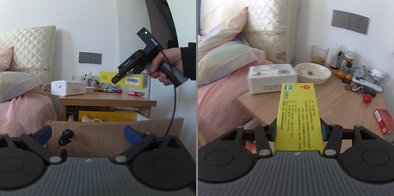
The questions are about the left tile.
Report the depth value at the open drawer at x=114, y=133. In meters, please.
0.235
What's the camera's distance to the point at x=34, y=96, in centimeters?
45.6
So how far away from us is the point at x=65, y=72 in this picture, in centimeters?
77.8
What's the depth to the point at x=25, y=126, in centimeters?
24.0
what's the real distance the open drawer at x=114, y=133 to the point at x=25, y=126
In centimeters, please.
22.7
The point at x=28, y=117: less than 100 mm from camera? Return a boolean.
false
